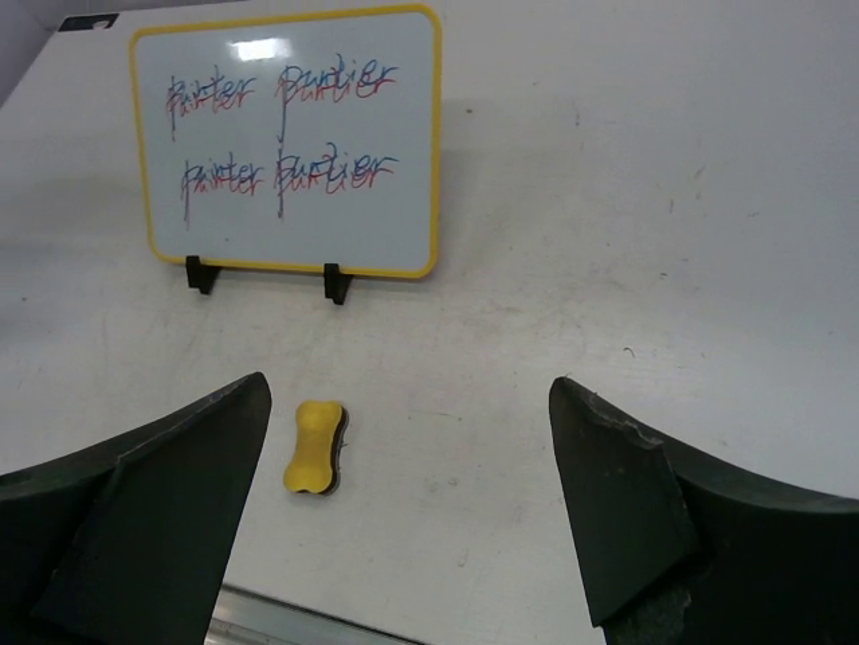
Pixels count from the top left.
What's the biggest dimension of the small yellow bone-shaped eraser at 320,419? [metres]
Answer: approximately 0.069 metres
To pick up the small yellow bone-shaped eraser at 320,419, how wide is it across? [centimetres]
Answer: approximately 3.5 centimetres
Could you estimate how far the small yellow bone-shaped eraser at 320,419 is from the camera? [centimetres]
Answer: approximately 41.8 centimetres
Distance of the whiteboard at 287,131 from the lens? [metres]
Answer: approximately 0.451 metres
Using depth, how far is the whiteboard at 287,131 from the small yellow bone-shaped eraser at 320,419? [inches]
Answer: approximately 9.8 inches
